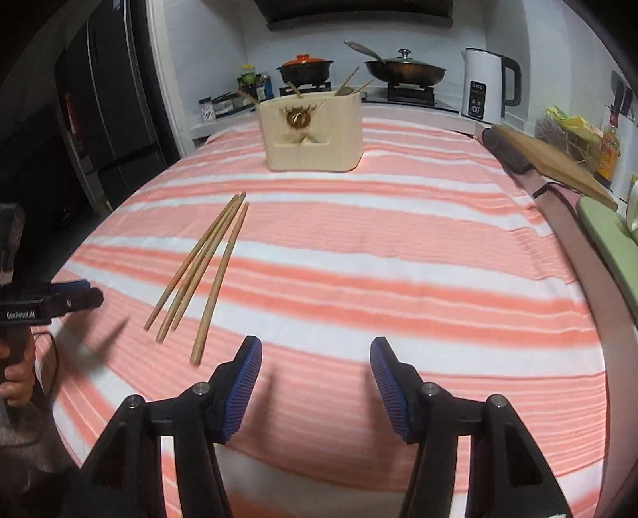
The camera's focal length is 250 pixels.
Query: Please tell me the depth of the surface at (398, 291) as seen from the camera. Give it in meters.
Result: It's 0.194 meters away.
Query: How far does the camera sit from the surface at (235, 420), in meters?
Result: That's 0.071 meters.
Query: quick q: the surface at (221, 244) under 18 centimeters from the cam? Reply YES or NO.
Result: NO
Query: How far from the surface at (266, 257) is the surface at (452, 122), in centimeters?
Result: 68.0 centimeters
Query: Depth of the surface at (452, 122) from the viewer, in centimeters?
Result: I'd say 52.5 centimeters.
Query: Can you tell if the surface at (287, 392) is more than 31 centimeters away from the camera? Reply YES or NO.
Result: NO
